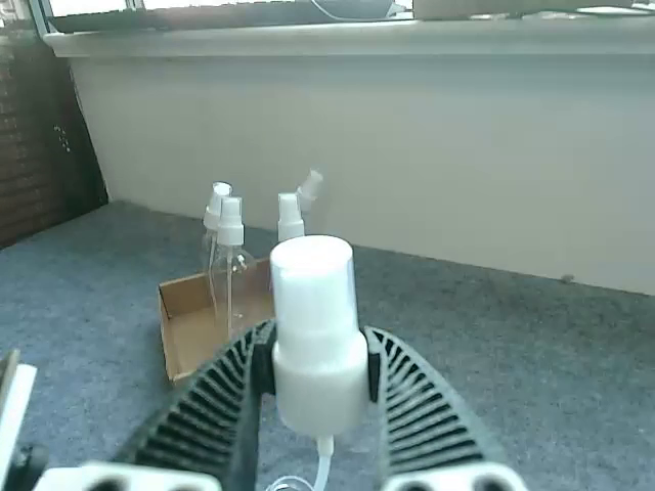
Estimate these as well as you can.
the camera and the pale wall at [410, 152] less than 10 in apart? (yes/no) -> no
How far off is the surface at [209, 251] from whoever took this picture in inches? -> roughly 16.7 in
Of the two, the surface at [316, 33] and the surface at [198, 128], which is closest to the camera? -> the surface at [316, 33]
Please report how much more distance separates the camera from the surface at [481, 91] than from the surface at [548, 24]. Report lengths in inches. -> roughly 3.3 in
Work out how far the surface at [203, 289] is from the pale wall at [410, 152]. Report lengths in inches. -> roughly 10.7 in
